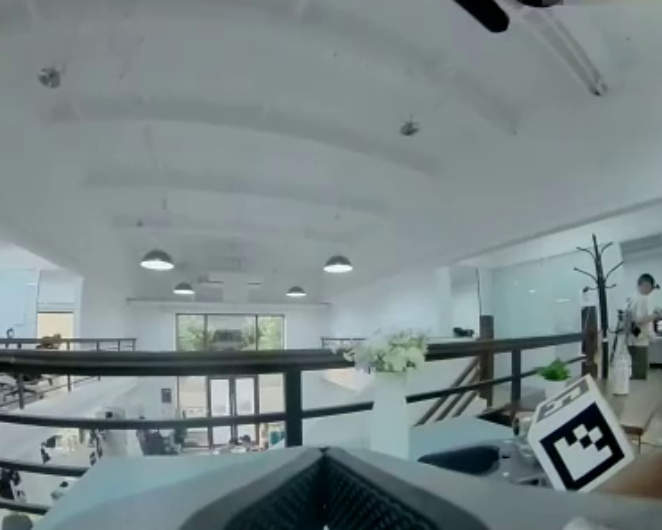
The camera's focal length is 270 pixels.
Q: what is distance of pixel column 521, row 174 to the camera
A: 2.94m
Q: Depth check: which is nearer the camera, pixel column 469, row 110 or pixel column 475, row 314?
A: pixel column 469, row 110
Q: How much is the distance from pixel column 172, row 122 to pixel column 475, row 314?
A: 5.73m
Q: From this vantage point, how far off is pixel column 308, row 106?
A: 2.98m
